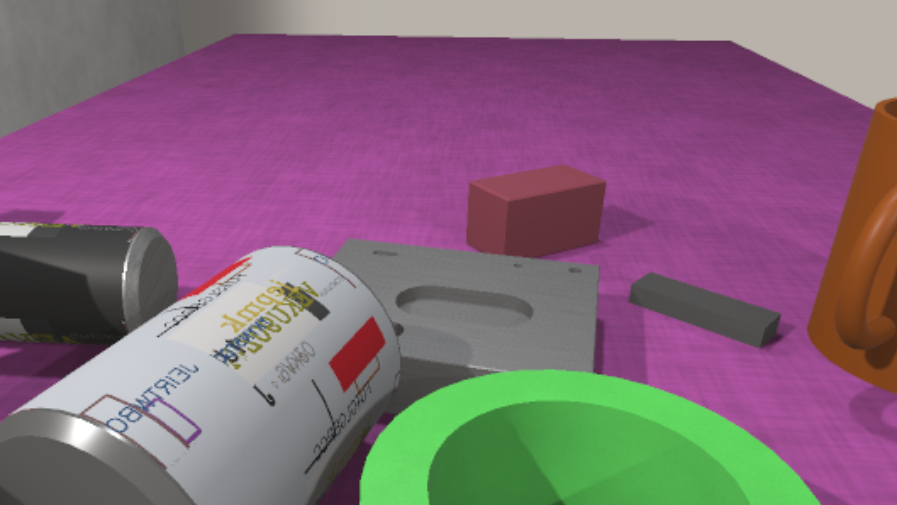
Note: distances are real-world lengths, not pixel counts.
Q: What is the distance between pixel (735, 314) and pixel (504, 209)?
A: 12.5 centimeters.
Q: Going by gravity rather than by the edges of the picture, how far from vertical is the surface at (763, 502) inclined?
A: 90°.
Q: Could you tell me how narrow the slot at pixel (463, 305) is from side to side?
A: 3.0 centimeters.
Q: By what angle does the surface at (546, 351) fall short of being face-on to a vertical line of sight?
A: 0°.
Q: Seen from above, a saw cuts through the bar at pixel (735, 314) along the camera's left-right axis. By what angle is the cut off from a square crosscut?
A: 50°.
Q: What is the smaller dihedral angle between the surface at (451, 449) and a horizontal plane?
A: 89°.
